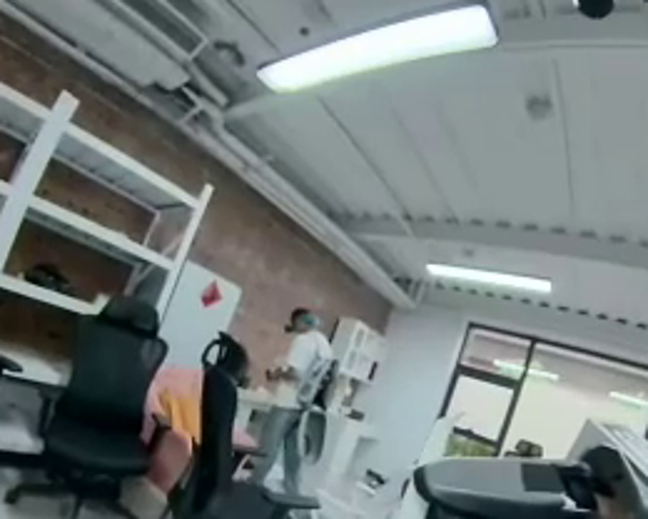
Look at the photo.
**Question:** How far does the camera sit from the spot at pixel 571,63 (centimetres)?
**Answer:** 165.5 centimetres

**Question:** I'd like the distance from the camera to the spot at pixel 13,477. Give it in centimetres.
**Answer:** 132.3 centimetres

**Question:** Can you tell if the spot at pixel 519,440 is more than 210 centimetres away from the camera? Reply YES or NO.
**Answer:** YES

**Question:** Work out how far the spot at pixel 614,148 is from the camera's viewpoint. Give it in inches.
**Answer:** 77.3 inches

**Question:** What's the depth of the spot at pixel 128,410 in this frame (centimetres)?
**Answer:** 168.4 centimetres

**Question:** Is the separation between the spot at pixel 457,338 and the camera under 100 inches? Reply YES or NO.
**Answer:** NO

